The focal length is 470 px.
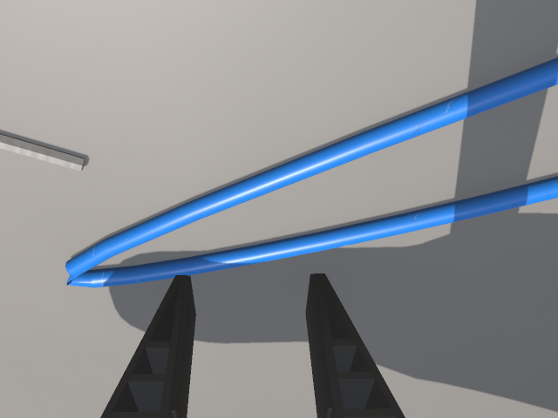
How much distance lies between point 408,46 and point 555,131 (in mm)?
42

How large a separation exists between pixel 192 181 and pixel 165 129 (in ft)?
0.05

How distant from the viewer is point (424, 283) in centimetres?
14.1

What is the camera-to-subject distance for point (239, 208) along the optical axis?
117mm

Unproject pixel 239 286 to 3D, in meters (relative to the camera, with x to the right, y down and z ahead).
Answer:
(-0.012, 0.023, 0.137)

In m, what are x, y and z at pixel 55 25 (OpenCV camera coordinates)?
(-0.041, -0.033, 0.084)

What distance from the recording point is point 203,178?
11.0 cm

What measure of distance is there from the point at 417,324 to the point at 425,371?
3.2 cm

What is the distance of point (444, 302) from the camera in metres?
0.15

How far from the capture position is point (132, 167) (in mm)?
106

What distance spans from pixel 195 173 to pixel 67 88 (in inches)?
1.27

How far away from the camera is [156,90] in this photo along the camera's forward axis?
94 mm

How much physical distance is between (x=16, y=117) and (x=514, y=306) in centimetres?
14.8

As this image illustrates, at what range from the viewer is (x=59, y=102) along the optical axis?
0.308ft

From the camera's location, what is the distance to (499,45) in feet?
0.30

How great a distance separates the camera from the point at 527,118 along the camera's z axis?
105 millimetres

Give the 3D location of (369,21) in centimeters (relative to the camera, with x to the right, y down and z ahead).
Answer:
(1.6, -3.4, 8.8)
